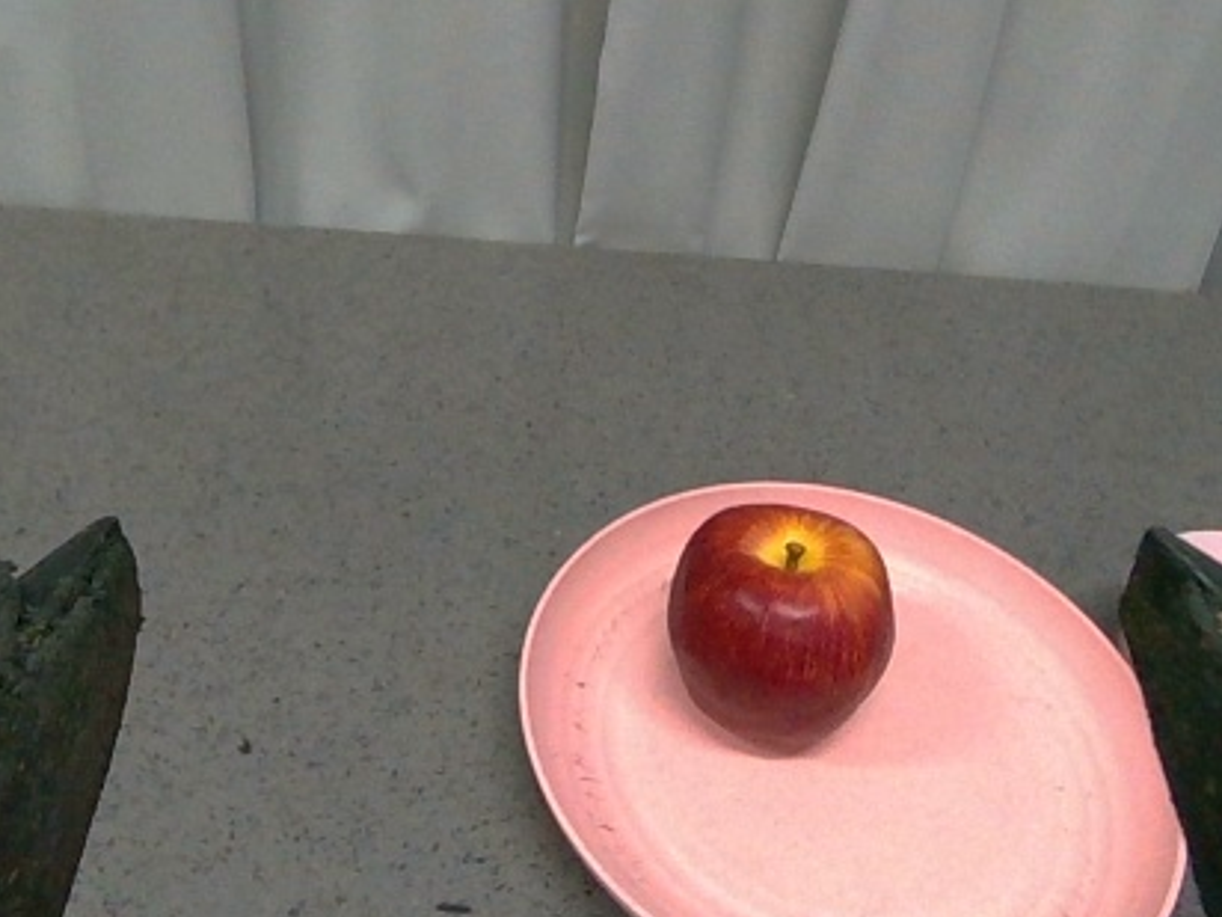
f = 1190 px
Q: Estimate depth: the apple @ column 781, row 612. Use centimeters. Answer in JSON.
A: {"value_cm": 39.1}
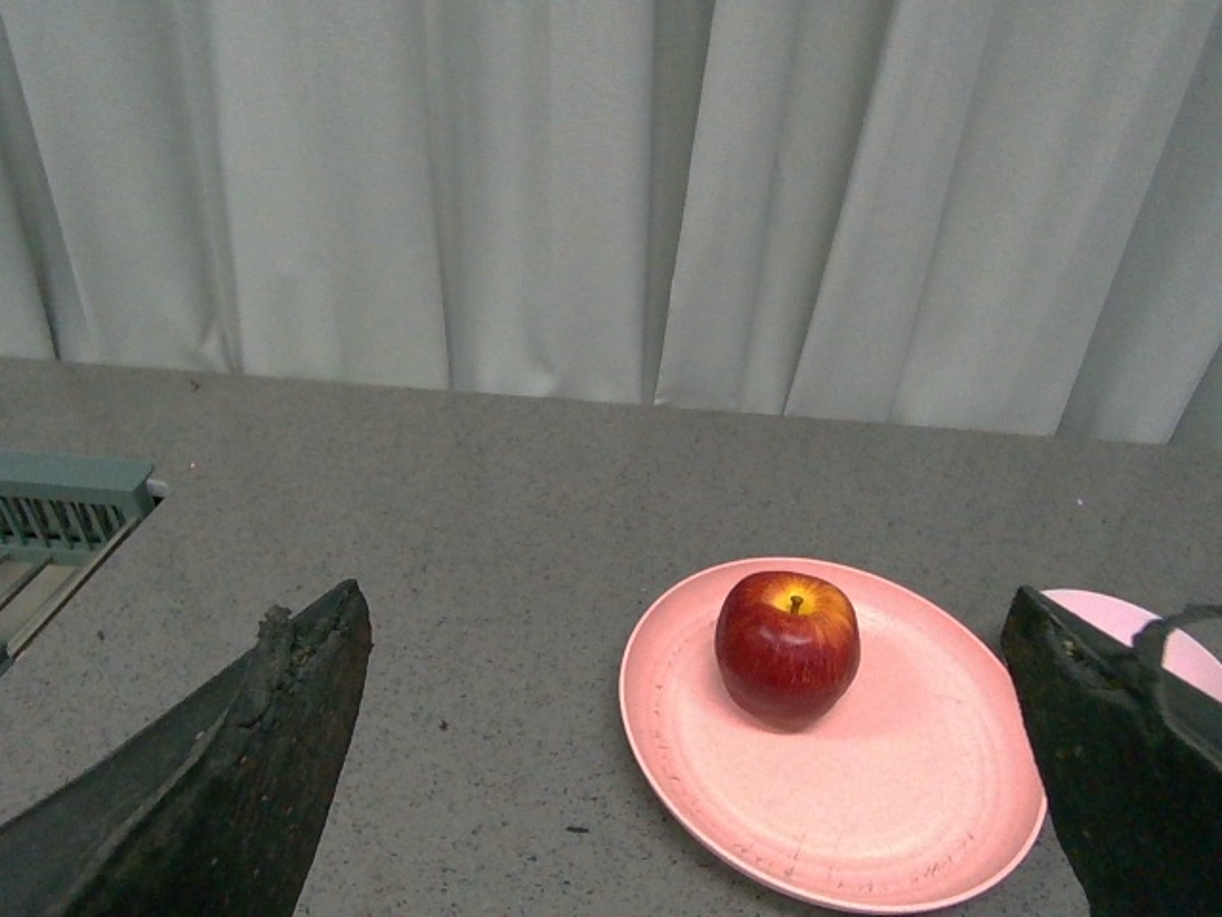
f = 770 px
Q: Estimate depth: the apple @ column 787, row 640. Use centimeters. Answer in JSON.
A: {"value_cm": 39.3}
